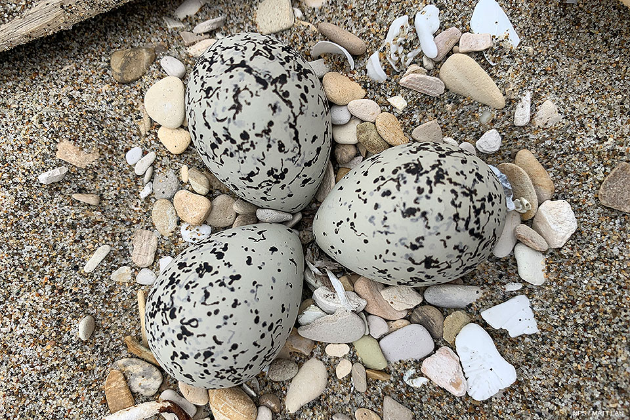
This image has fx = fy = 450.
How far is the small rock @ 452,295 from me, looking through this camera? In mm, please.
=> 77
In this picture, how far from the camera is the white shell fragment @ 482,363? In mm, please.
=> 75
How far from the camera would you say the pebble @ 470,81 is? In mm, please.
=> 77
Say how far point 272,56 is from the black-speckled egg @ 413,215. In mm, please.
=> 33
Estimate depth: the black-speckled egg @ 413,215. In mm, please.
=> 66
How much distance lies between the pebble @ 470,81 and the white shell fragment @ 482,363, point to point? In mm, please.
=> 48
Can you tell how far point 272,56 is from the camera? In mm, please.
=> 72
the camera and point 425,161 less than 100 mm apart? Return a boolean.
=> True
